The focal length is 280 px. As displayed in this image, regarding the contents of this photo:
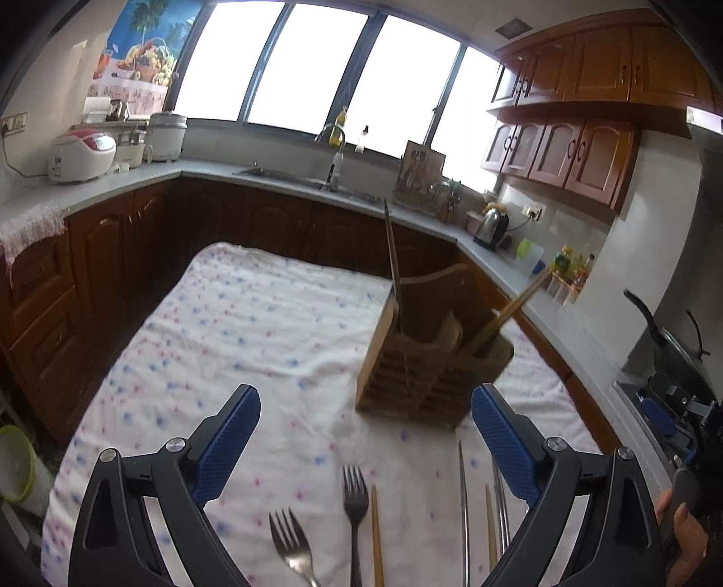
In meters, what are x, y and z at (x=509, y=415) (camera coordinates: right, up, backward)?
(0.049, -0.037, -0.081)

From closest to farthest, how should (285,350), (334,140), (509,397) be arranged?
(285,350) < (509,397) < (334,140)

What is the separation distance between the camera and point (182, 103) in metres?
1.31

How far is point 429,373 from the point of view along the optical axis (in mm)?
286

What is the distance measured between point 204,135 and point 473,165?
1977 mm

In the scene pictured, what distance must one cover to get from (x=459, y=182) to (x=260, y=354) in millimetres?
1622

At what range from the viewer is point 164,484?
0.04m

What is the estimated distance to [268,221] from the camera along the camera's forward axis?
1205 millimetres

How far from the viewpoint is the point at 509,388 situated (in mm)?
447

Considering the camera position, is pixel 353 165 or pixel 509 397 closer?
pixel 509 397

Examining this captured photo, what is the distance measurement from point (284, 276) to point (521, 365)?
20.90 inches

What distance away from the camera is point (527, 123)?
1.17 meters

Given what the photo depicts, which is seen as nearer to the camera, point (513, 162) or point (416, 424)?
point (416, 424)

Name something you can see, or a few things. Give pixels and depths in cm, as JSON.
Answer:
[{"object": "grey counter", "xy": [149, 175], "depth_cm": 81.2}, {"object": "wooden utensil caddy", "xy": [425, 366], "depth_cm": 28.1}, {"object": "flowered tablecloth", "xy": [253, 324], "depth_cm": 38.4}, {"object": "sink", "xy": [312, 180], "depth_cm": 156.1}, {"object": "kettle", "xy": [493, 225], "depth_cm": 134.1}, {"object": "wooden chopstick", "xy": [377, 533], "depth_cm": 19.0}]

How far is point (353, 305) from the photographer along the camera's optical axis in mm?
515

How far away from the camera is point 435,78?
1.44 meters

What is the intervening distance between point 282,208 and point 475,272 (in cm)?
90.4

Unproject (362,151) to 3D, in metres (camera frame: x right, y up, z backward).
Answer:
(-0.022, 1.015, -1.601)
